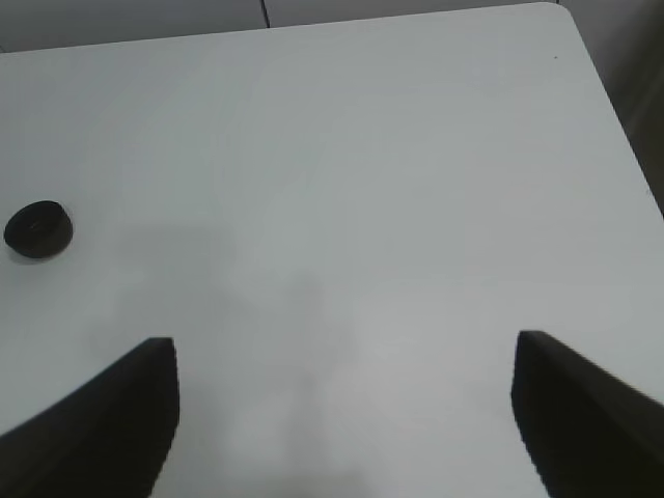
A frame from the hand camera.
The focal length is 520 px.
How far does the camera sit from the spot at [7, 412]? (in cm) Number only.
35.6
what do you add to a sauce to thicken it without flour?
A cornstarch slurry
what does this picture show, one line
A gripper's view of a nearly bare light-coloured table with one small black round item on it.
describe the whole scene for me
A plain, pale grey-white tabletop fills most of the view, with a small round black object on it near the left edge. Two dark, blurry shapes, likely the gripper's fingers, poke in from the bottom corners. The surface is otherwise empty, with faint reflections on it.
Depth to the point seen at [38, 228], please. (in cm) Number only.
42.5
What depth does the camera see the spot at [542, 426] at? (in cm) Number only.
10.5
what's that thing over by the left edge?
It's a small, round, black object shaped like a short cylinder or puck.
